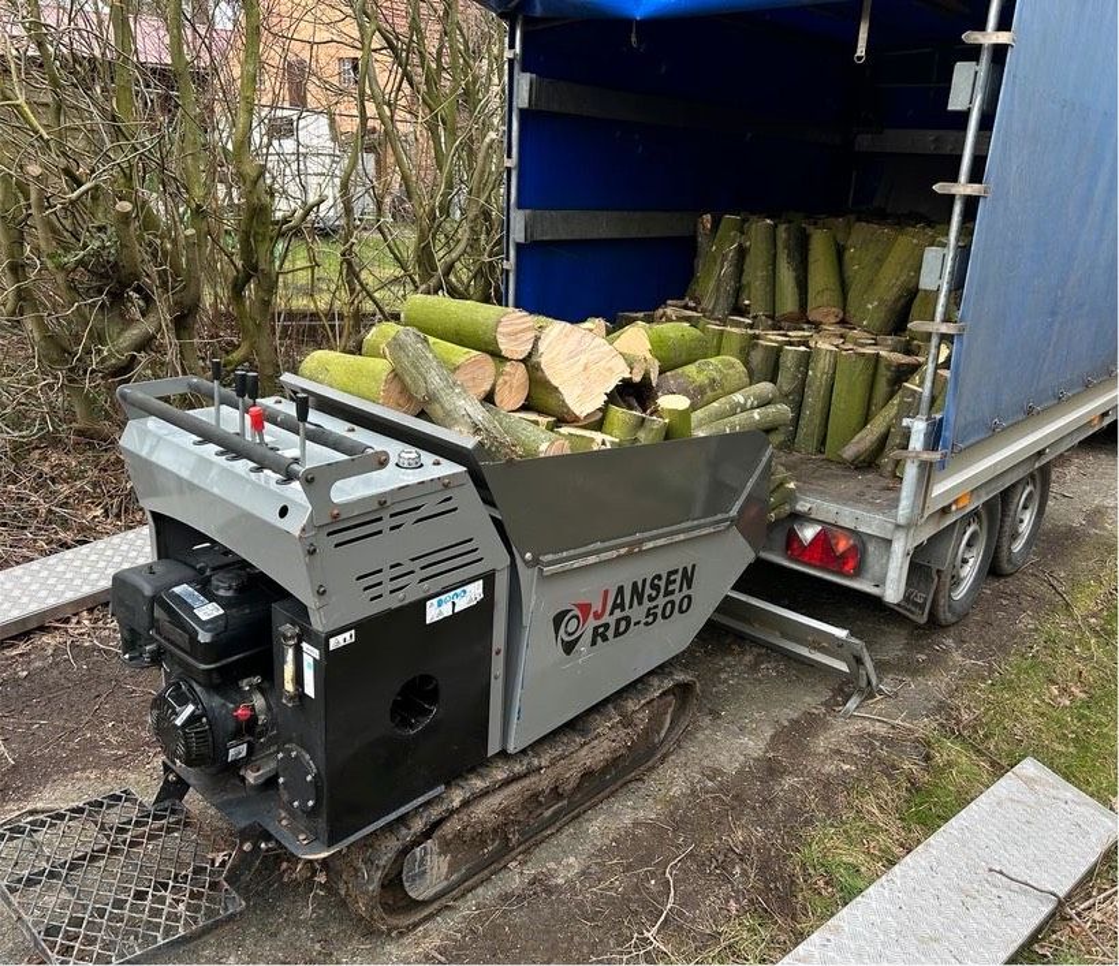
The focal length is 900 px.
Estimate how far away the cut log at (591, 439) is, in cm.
308.4
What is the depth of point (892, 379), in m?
4.43
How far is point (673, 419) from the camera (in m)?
3.34
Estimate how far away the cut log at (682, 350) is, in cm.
400.0
